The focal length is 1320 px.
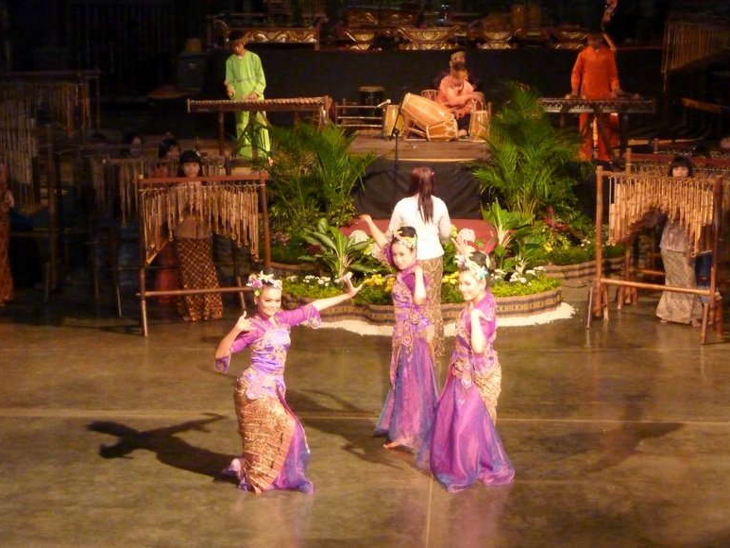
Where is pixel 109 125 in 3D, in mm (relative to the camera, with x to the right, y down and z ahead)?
(-4645, -2700, 23981)

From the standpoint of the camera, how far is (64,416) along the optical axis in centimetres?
976

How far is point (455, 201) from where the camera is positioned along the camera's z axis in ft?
48.4

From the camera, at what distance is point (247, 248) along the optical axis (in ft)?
50.3

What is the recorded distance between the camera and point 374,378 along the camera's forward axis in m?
10.6

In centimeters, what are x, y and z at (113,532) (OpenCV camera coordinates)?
(-144, 148, 755)

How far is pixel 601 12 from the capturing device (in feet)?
75.3

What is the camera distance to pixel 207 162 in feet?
41.7

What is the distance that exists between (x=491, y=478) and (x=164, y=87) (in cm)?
1654

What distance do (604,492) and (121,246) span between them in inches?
373

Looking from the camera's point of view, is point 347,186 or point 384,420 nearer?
point 384,420

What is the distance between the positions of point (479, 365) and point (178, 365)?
3.83 meters

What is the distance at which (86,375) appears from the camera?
10.8 m

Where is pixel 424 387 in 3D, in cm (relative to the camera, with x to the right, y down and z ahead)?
(40, 76, 879)

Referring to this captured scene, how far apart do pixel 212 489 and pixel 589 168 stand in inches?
301

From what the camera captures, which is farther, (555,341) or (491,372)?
(555,341)

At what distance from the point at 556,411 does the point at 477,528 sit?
2.34 metres

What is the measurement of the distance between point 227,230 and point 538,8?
11264 millimetres

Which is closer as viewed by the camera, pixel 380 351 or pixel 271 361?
pixel 271 361

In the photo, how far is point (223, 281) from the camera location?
46.2ft

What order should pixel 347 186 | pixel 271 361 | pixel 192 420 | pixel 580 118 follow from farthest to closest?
1. pixel 580 118
2. pixel 347 186
3. pixel 192 420
4. pixel 271 361

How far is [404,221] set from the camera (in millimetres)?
9375

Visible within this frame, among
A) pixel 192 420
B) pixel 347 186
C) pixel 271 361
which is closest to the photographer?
pixel 271 361
